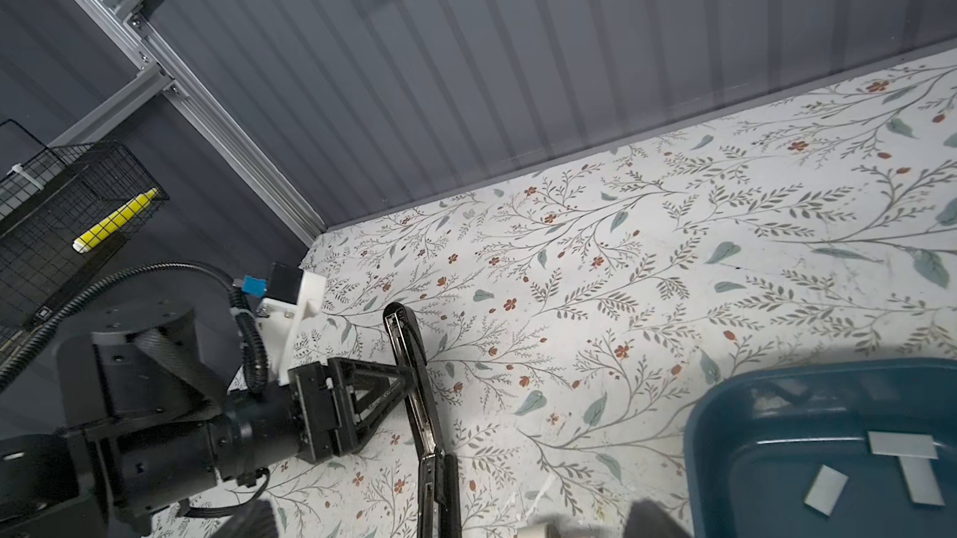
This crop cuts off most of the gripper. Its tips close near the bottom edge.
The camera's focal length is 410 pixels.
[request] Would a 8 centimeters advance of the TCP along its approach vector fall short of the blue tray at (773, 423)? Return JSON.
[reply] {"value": true}
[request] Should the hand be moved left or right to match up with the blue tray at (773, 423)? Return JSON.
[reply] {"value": "right"}
